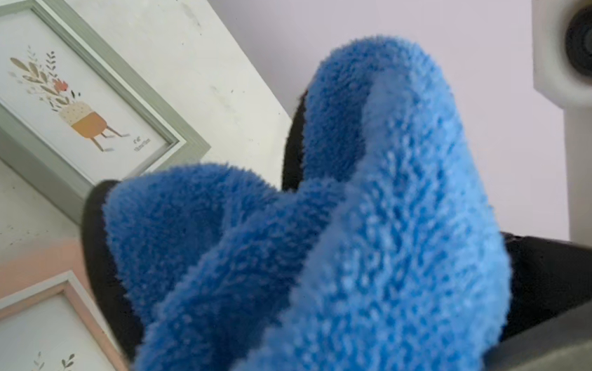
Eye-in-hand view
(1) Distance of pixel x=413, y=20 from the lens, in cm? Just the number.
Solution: 60.0
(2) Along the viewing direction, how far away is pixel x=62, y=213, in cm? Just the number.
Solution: 33.9
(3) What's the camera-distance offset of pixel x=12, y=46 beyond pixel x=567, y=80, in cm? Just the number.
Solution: 27.7
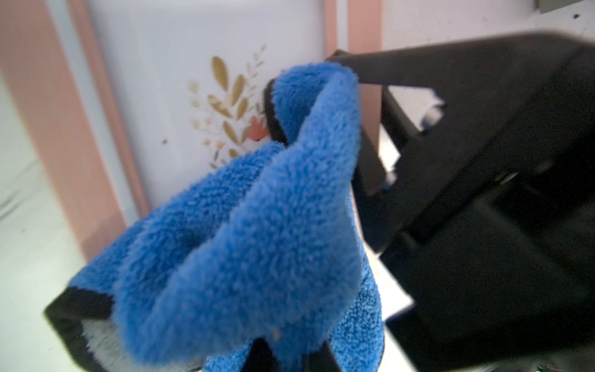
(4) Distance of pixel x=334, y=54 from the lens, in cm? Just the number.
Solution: 10.5
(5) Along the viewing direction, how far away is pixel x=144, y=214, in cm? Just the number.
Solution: 9.6
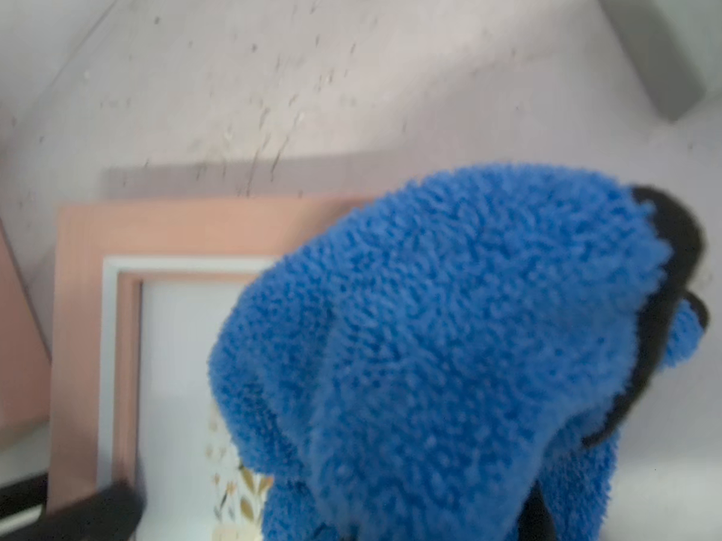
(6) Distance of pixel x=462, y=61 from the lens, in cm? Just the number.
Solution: 12.2
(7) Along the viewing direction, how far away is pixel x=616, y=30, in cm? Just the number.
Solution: 10.6
